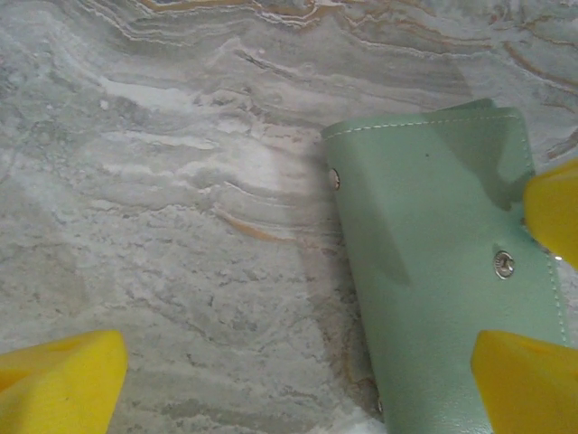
Measured from the camera, the farther of the spot at <544, 27> and the spot at <175, 388> is the spot at <544, 27>.
The distance from the camera to the spot at <350, 249> is 4.2 inches.
Relative to the camera, the spot at <336, 146> sits at a depth of 4.1 inches.
The depth of the spot at <227, 173> is 4.5 inches.
The direct distance between the spot at <489, 134> and the spot at <336, 146> works out to 2.1 inches.
The photo places the spot at <489, 134> at a depth of 4.6 inches.
